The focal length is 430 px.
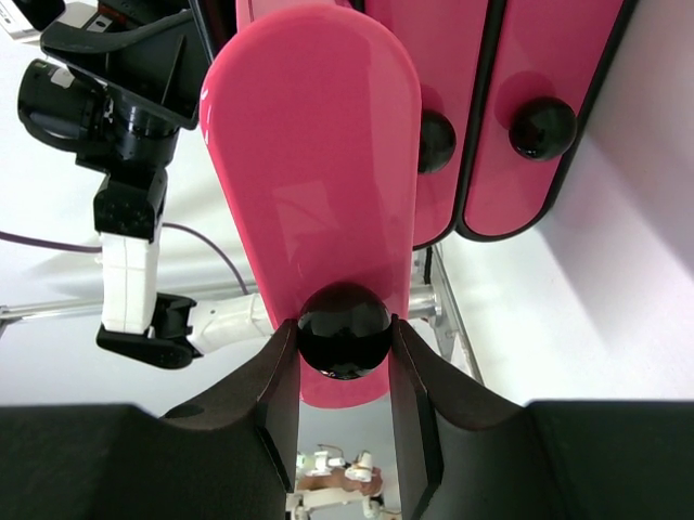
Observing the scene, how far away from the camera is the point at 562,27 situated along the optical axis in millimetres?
181

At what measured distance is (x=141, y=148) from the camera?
0.384 m

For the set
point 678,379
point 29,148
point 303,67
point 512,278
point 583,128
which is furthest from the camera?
point 29,148

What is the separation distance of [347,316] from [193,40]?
235 millimetres

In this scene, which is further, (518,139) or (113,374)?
(113,374)

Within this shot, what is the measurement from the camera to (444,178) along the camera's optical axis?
0.236m

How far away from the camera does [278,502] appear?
0.089 meters

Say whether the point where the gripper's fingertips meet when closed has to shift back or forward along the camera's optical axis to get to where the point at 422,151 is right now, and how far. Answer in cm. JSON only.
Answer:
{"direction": "forward", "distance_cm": 4.6}

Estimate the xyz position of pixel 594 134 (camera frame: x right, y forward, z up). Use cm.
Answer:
(12.6, 22.1, 6.9)

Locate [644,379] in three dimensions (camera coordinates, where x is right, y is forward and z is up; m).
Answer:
(0.141, 0.205, -0.056)

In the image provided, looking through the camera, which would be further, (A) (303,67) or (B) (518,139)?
(B) (518,139)

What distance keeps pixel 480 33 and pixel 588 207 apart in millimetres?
116

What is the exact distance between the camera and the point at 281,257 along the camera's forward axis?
131 millimetres

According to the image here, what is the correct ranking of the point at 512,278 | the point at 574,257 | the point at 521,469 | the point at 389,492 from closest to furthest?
1. the point at 521,469
2. the point at 574,257
3. the point at 512,278
4. the point at 389,492

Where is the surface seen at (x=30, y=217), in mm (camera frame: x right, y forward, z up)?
(-668, 869, 100)

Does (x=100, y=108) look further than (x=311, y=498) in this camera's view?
No

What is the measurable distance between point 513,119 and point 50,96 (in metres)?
0.361

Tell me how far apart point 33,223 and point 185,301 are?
0.531 meters

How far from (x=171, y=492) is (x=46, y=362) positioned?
1.370 m

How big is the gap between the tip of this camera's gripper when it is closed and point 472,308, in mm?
359

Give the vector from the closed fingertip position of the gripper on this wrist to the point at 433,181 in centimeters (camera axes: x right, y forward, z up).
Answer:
(4.6, 8.8, 6.8)

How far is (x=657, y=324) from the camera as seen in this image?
0.192 metres

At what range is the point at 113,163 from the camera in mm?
394

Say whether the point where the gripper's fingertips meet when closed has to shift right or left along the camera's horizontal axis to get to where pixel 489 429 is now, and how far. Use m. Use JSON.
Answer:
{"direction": "right", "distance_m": 0.016}

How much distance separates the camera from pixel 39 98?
0.344 meters

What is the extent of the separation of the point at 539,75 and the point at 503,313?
234 millimetres

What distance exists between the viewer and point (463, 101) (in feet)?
0.663
